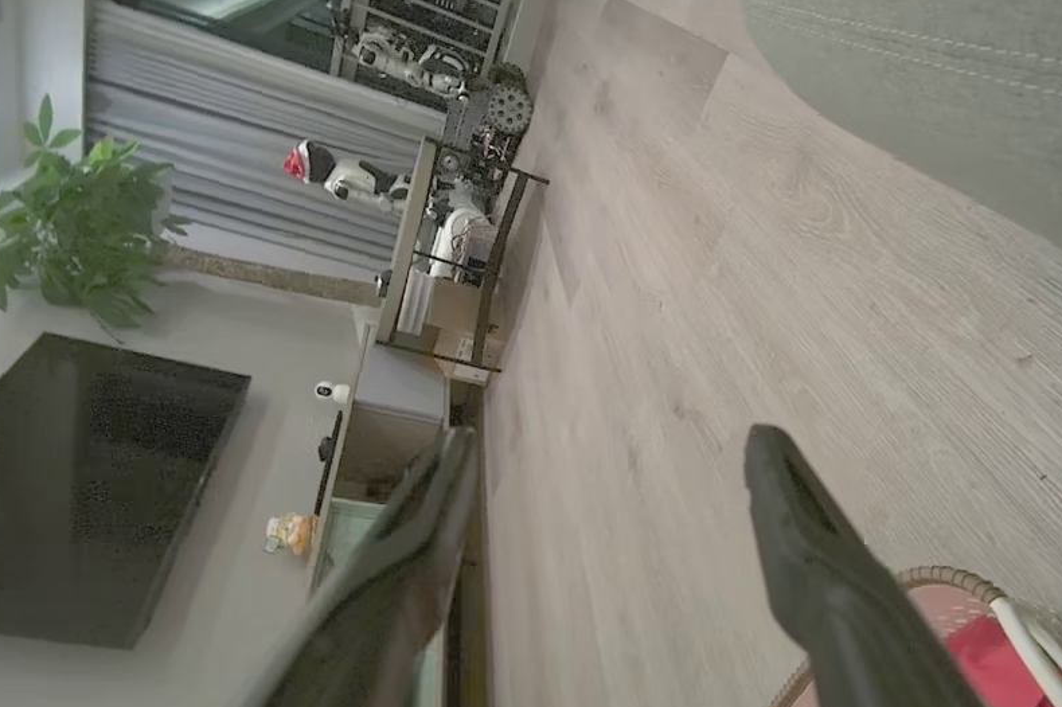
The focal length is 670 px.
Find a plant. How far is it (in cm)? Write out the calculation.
Position in the image: (75, 226)
Edge pixels: (44, 298), (127, 140)
Span in the image = sqrt((127 - 44)**2 + (298 - 140)**2) = 178 px
Actual span ~ 87.4 cm
Distance from the camera = focal length * actual span / span in the image = 670 * 87.4 / 178 = 329.0 cm
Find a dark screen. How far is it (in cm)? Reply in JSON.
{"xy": [30, 488], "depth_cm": 210.6}
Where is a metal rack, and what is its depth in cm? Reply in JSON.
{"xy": [453, 231], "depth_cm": 316.3}
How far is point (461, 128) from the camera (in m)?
3.306
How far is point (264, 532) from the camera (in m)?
2.226
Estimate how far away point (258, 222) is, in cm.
373.6
